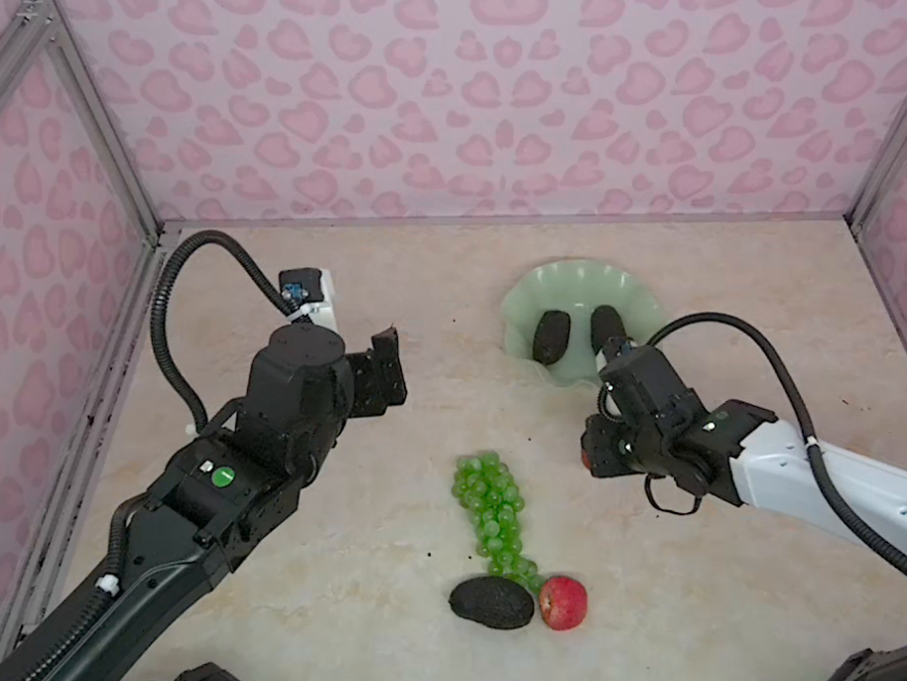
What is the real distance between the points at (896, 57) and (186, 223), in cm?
112.2
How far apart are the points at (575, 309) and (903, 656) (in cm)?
59.5
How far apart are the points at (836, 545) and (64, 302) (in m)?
1.057
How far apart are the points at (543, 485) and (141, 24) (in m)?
0.805
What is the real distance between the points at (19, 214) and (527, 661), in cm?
81.6
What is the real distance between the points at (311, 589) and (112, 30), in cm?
76.9
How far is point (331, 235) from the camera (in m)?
1.227
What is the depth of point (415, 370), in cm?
105.0
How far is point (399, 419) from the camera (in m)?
1.001
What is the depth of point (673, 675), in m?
0.806
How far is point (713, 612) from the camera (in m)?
0.841
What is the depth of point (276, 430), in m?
0.538
